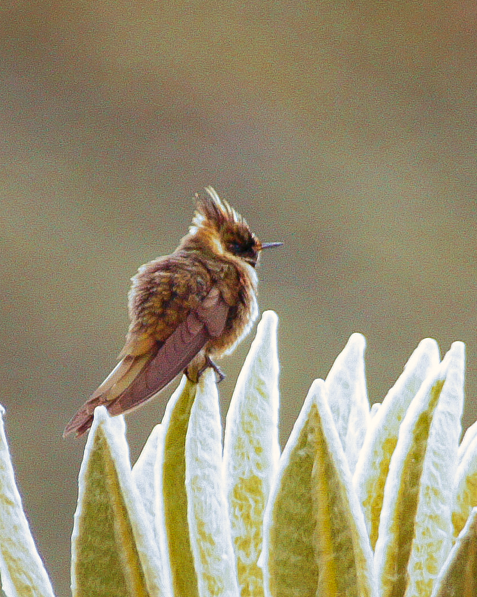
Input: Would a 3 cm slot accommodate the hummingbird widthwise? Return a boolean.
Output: false
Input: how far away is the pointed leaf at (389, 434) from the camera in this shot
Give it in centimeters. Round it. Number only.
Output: 36
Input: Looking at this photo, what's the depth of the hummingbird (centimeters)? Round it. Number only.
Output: 40
